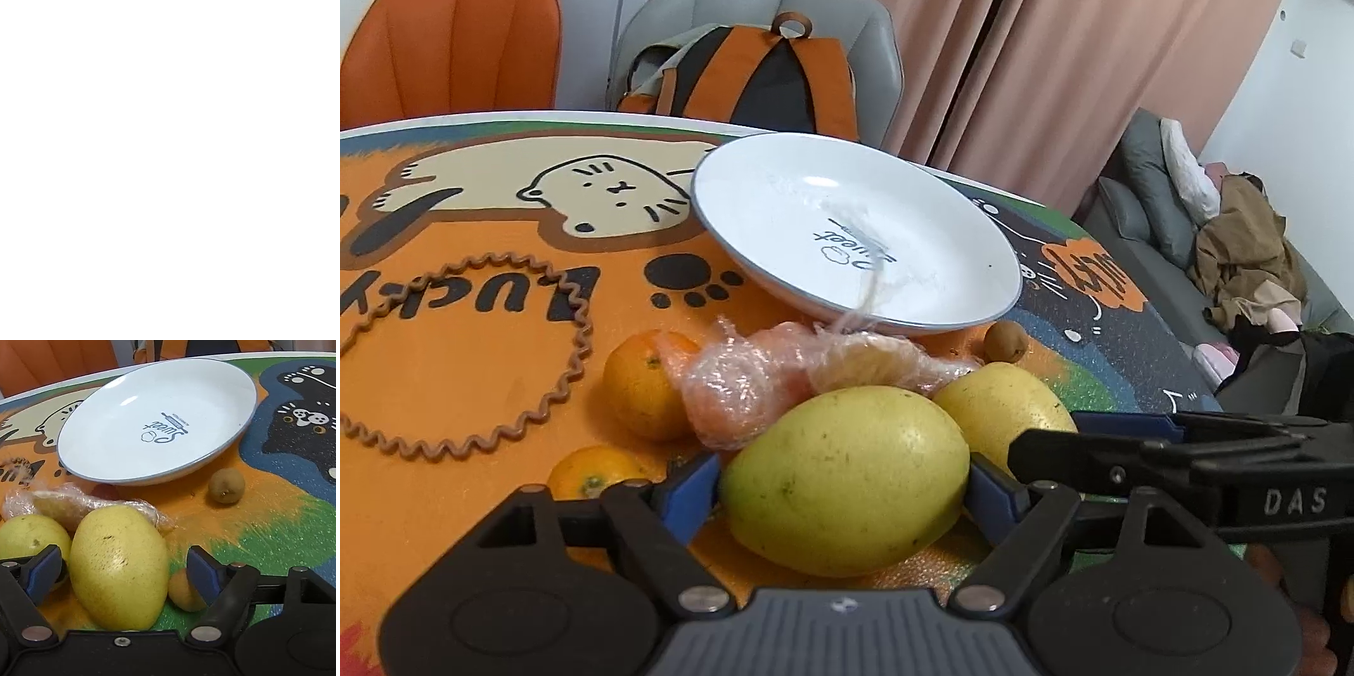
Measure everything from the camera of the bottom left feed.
In this image, which is closer: the small longan at (x=182, y=592) or pixel (x=74, y=417)?
Answer:
The small longan at (x=182, y=592).
The yellower mango at (x=120, y=566) from the small longan at (x=182, y=592), distance, in cm?
Answer:
4.1 cm.
Depth reading at the yellower mango at (x=120, y=566), in cm?
Answer:
14.5 cm.
Distance between pixel (x=295, y=510) and pixel (x=241, y=602) please
Give it in cm.
Answer:
14.5 cm.
